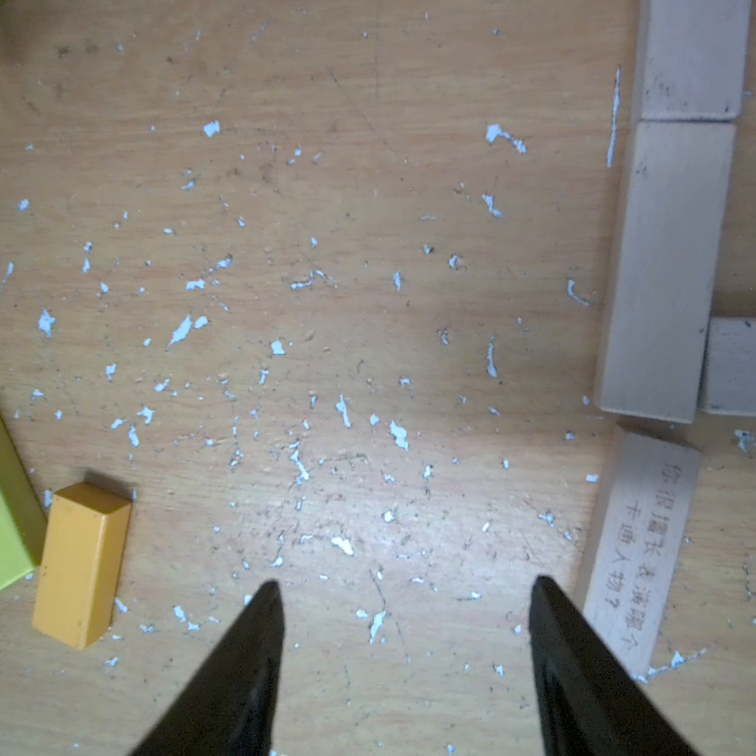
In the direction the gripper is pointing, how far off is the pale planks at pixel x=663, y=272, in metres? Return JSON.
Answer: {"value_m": 0.079}
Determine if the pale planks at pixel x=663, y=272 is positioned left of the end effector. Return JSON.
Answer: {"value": false}
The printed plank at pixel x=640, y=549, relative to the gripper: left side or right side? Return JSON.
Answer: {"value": "right"}
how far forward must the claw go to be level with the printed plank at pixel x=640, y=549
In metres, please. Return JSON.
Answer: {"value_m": 0.045}
